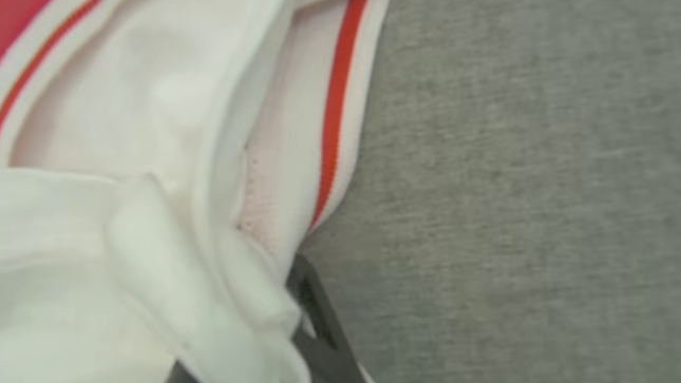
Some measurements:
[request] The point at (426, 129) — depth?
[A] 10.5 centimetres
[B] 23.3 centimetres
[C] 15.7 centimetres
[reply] [A] 10.5 centimetres
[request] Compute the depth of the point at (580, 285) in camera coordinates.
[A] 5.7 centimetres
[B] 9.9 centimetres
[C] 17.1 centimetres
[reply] [B] 9.9 centimetres
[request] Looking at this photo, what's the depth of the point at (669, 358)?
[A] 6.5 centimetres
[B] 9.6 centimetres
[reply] [B] 9.6 centimetres
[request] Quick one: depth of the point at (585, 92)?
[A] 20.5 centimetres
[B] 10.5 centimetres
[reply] [B] 10.5 centimetres
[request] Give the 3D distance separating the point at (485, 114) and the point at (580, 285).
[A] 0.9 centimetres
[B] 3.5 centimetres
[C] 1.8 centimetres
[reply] [B] 3.5 centimetres
